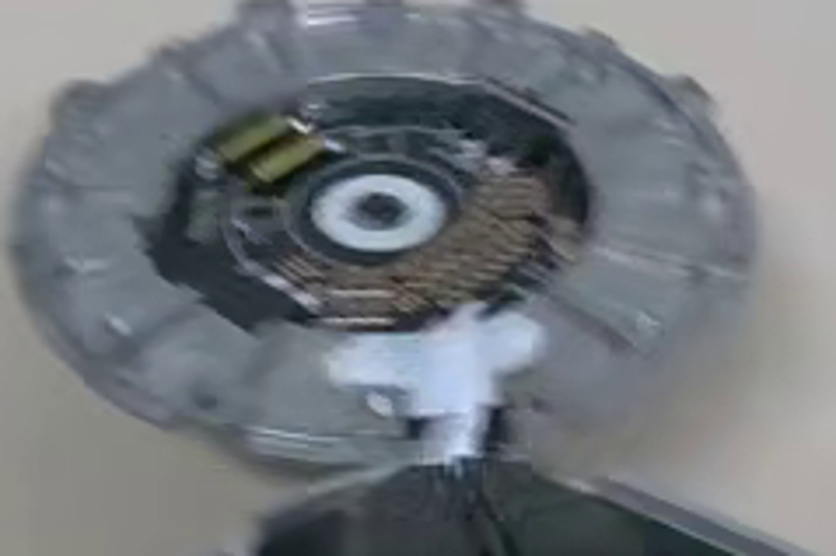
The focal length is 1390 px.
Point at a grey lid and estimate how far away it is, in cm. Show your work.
Position in the image: (320, 176)
Edge pixels: (12, 229), (753, 229)
Apparent span = 753 - 12 = 741 px
Physical span ~ 8.9 cm
Distance from the camera = focal length * physical span / apparent span = 1390 * 8.9 / 741 = 16.7 cm
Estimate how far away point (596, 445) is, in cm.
17.4
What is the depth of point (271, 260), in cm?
16.9
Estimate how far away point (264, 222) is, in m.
0.18
